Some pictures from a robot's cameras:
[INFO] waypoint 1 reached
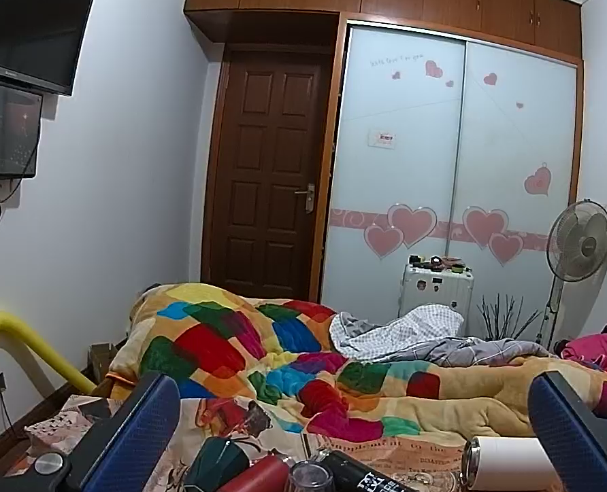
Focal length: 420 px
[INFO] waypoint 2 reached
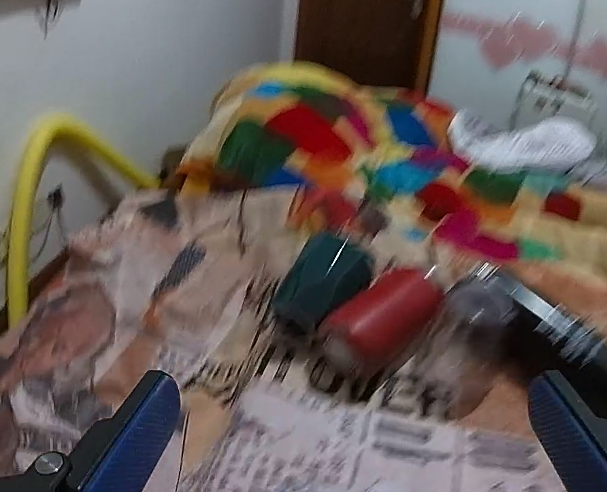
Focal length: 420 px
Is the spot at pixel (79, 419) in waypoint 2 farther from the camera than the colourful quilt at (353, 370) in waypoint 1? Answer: No
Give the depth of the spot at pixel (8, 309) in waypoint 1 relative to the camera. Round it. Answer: About 4 feet
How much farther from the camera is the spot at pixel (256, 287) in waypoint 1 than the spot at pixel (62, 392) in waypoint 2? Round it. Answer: 9 feet
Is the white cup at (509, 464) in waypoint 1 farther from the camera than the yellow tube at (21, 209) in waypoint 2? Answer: No
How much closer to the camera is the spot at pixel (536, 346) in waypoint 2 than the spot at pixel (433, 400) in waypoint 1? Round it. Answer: 2 feet
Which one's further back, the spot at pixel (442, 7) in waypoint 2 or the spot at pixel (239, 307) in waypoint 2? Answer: The spot at pixel (442, 7) in waypoint 2
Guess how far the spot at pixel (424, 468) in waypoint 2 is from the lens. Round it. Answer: About 1 foot
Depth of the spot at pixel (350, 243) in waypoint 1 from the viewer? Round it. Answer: About 8 feet
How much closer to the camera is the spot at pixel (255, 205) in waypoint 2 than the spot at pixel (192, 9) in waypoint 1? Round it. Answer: 5 feet
